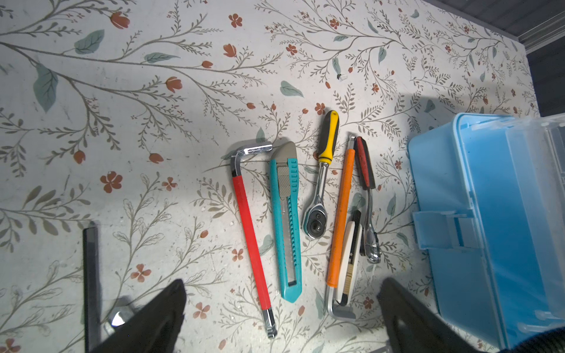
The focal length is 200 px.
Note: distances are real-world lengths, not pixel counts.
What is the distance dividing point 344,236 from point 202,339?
179mm

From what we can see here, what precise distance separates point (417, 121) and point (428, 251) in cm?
18.8

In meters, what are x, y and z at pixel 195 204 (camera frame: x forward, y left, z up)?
(0.196, 0.087, -0.025)

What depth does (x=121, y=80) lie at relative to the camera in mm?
190

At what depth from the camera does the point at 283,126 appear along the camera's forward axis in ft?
0.790

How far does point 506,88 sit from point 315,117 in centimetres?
49.6

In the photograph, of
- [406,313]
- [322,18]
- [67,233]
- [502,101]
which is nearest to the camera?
[406,313]

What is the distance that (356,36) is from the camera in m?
0.304

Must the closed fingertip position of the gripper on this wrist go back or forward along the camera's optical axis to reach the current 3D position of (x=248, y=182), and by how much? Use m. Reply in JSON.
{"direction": "forward", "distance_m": 0.123}

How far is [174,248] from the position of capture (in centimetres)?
18.5

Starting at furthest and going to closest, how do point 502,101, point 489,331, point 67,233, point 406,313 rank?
1. point 502,101
2. point 489,331
3. point 67,233
4. point 406,313

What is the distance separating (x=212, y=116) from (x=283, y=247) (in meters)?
0.151

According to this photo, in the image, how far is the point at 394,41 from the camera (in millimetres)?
333

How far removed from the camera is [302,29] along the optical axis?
0.891 ft

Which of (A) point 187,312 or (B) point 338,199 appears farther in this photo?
(B) point 338,199

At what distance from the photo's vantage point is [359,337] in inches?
9.24

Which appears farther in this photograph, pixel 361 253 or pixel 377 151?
pixel 377 151

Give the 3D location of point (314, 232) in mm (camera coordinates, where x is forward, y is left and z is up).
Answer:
(218, -34, -57)

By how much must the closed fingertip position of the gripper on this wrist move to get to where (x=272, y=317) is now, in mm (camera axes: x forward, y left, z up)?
(101, 10, -78)

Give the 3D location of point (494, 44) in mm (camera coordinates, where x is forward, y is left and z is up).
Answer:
(445, -475, 277)

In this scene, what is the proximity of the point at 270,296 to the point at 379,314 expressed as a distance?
14.8 cm

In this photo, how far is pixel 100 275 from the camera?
164mm

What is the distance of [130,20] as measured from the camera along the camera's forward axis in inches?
7.85

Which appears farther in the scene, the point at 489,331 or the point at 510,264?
the point at 510,264

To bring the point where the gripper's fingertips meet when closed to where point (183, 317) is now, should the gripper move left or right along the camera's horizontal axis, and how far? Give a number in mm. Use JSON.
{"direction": "left", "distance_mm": 47}

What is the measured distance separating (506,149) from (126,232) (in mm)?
465

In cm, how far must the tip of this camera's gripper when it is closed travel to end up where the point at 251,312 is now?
13.3
